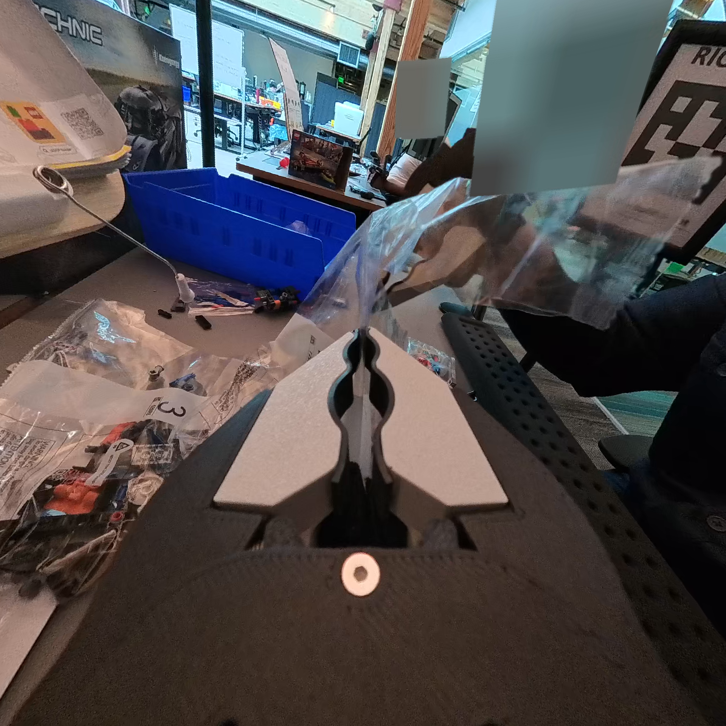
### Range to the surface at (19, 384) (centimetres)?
Around 20.7 cm.

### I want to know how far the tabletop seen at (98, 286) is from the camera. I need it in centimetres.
Around 36.7 cm.

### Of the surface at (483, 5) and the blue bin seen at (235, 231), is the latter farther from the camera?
No.

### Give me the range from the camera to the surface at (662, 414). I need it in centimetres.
Around 204.1 cm.

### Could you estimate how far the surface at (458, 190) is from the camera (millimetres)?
Around 179 mm.

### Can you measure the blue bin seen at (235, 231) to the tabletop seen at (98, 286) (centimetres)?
Around 17.6 cm.

